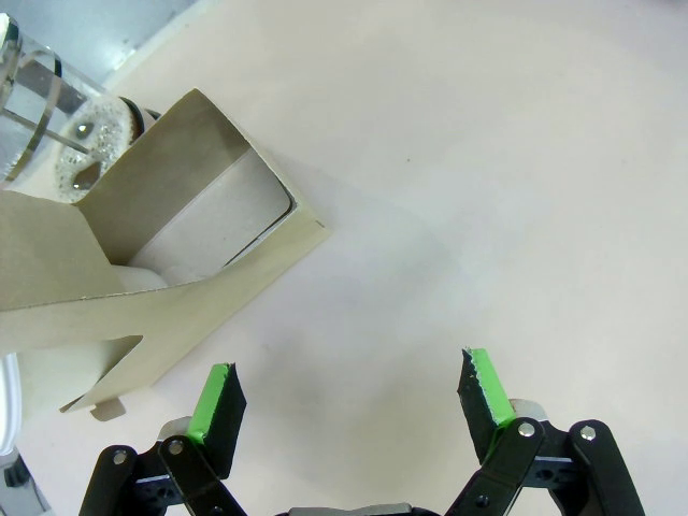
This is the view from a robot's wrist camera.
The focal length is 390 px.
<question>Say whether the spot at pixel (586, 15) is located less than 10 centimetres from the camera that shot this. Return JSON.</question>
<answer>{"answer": false}</answer>
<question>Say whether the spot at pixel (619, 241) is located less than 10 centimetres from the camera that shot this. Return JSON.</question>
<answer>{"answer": false}</answer>
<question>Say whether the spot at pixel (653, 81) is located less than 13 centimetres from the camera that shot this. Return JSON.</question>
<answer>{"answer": false}</answer>
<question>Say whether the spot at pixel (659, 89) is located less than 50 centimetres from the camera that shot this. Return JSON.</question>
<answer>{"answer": true}</answer>
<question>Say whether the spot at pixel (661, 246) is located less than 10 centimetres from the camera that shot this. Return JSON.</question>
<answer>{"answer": false}</answer>
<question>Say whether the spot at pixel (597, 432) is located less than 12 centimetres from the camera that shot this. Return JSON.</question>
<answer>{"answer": true}</answer>
